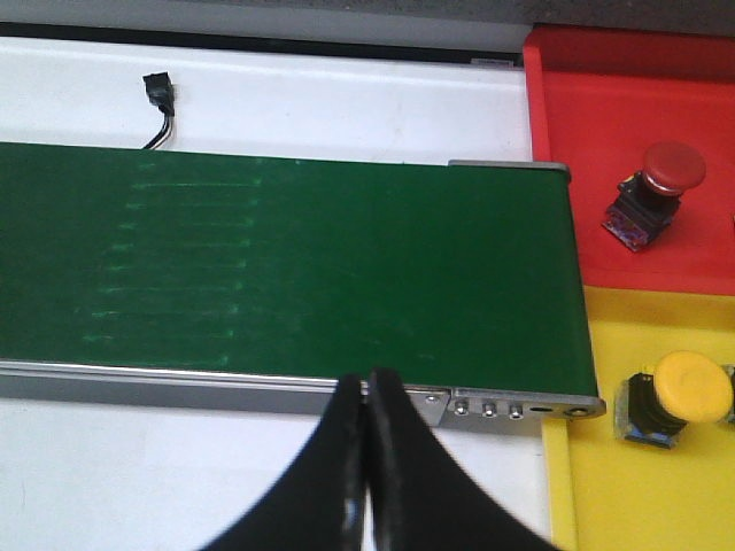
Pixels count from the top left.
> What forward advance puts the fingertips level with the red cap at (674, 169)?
around 254 millimetres
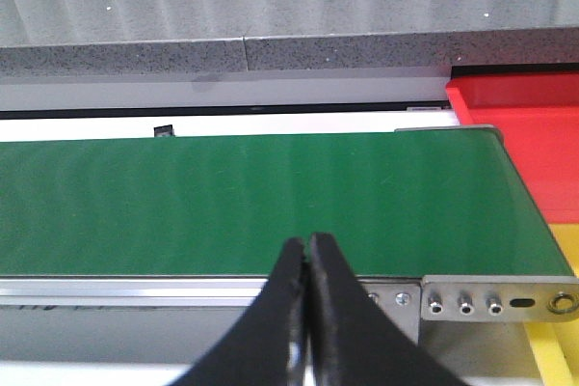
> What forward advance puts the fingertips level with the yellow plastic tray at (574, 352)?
around 113 millimetres
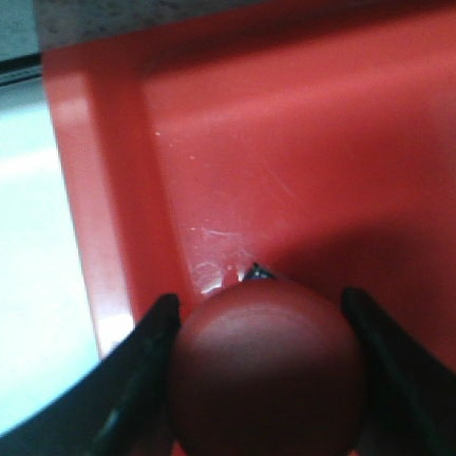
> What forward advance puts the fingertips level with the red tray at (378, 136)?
around 79 millimetres
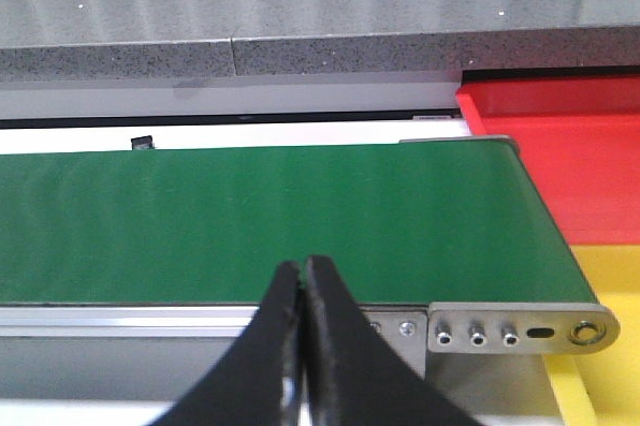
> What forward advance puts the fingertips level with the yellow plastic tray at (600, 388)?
around 114 millimetres
